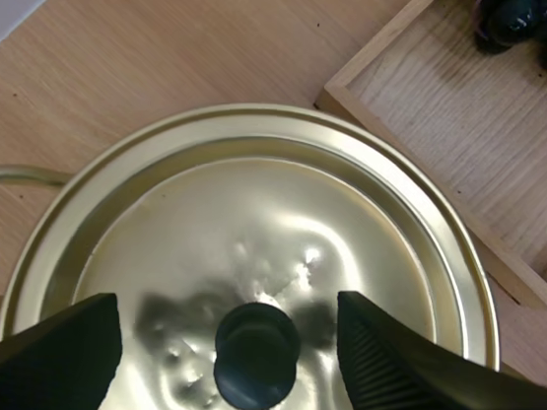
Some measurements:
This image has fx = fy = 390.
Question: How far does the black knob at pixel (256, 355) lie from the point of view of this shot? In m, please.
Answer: 0.104 meters

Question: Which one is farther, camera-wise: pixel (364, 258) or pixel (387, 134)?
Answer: pixel (387, 134)

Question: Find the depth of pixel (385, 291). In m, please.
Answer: 0.138 meters

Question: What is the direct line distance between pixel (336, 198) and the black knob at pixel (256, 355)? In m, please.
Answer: 0.064 meters

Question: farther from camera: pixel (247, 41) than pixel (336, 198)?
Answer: yes

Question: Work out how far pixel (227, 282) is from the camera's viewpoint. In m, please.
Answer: 0.132 meters

